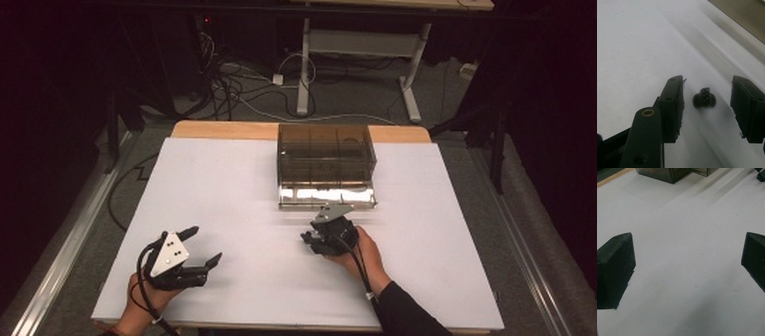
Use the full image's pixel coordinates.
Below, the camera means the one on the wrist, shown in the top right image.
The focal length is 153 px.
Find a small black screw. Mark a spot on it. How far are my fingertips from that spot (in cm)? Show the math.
Where the fingertips would meet: pixel (707, 92), depth ≈ 11.2 cm
Small black screw: pixel (704, 98), depth ≈ 11.4 cm
Forward = object depth - fingertip depth = 11.4 - 11.2 = 0.2 cm
Right of the fingertips ≈ -0.2 cm
Down from the fingertips ≈ 0.4 cm
Straight-line distance = √(forward² + right² + down²) = √(0.2² + (-0.2)² + 0.4²) = 0.5 cm
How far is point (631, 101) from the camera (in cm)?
11.3
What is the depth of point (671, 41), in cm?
14.2
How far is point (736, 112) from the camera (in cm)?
9.6
